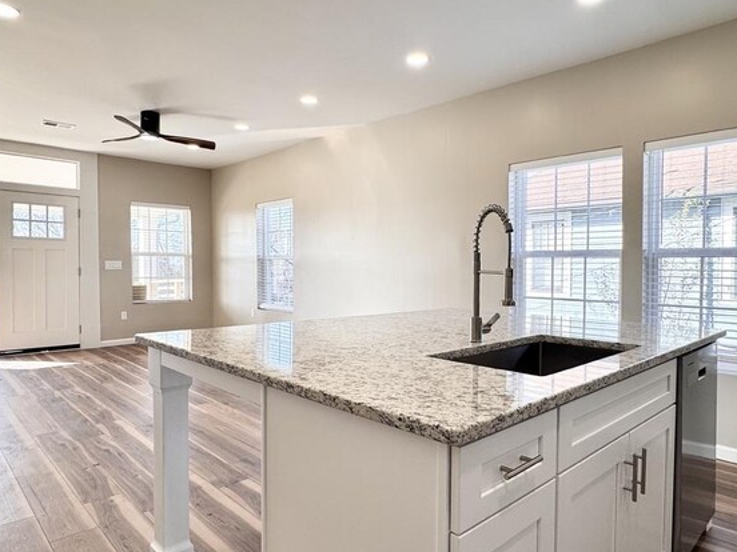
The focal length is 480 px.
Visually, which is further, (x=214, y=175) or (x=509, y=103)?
(x=214, y=175)

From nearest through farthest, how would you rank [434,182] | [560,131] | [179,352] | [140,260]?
[179,352] → [560,131] → [434,182] → [140,260]

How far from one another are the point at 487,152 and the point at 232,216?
4475mm

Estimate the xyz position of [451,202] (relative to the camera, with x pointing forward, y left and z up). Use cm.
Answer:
(446, -77, 68)

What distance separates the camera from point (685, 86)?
3145 millimetres

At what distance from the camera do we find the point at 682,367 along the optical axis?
177 cm

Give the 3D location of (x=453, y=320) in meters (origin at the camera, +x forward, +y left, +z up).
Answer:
(2.40, -0.42, -0.22)

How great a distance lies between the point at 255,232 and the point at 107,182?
216 centimetres

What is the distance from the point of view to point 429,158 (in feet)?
15.2

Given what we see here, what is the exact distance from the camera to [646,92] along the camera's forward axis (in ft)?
10.8

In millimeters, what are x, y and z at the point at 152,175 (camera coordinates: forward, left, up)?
(7221, 3217, 1502)

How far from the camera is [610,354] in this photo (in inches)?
70.9

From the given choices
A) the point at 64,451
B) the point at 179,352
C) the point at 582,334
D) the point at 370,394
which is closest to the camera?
the point at 370,394

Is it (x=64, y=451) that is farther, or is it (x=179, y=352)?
(x=64, y=451)

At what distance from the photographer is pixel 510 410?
0.94 metres

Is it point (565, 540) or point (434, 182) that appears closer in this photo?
point (565, 540)

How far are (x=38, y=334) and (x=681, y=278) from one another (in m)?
7.10

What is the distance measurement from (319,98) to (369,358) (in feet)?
11.4

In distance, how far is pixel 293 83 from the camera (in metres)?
3.99

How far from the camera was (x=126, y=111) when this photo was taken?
473 centimetres

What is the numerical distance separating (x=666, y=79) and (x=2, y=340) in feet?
24.2

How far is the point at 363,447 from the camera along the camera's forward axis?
39.8 inches

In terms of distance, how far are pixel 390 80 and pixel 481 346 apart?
2872 millimetres
